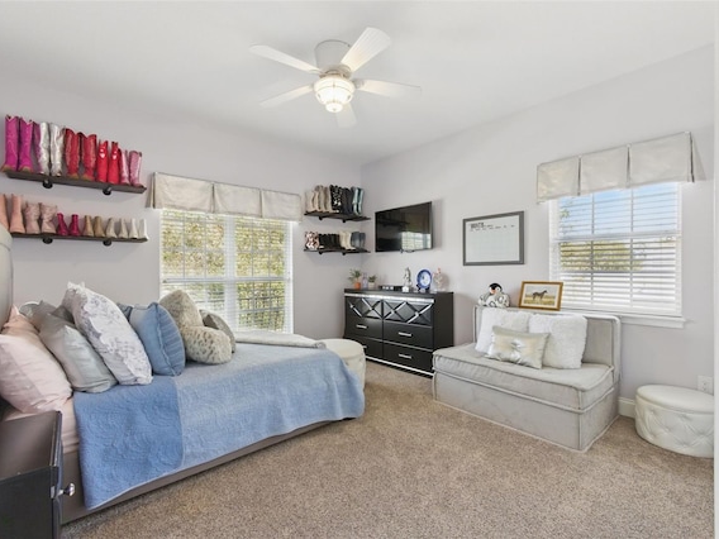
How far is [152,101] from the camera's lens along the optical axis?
11.2ft

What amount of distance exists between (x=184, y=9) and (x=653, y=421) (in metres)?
4.01

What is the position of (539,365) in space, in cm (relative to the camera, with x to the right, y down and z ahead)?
(138, 73, 276)

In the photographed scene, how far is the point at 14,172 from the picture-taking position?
2.82 meters

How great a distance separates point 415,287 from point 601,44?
2.89 meters

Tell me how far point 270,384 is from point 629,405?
281 centimetres

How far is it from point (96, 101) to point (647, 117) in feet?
15.5

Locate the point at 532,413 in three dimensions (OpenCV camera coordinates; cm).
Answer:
(123, 103, 258)

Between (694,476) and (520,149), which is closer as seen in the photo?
(694,476)

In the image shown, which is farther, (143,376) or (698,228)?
(698,228)

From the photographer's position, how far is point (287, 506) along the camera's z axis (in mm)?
1834

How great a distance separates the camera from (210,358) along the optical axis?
2343 millimetres

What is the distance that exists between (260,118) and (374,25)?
1852mm

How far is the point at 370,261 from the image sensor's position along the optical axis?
17.5 feet

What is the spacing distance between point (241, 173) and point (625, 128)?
3825 mm

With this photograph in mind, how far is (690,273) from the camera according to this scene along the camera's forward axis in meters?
2.66

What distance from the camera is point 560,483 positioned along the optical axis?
2.01m

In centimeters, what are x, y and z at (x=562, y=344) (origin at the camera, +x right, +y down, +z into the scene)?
(158, 59, 280)

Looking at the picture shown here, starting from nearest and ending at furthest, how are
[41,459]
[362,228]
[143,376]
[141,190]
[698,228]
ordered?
[41,459] < [143,376] < [698,228] < [141,190] < [362,228]

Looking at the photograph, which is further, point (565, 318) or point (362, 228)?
point (362, 228)

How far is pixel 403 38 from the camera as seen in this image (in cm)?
247

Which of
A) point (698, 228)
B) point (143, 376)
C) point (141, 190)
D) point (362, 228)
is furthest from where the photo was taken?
point (362, 228)

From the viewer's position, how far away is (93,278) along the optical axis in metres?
3.33
